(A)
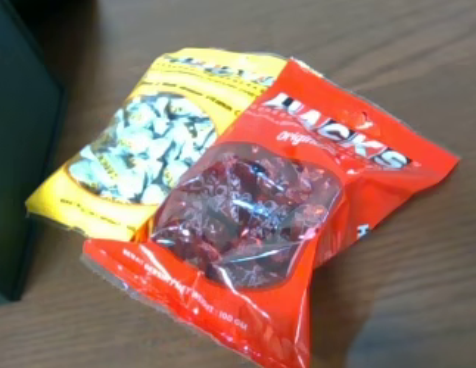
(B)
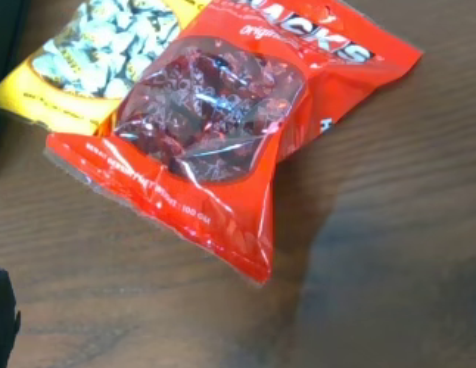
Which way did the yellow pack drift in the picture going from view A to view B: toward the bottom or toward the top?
toward the top
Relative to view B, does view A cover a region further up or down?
up
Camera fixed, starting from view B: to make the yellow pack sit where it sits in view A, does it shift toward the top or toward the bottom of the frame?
toward the bottom
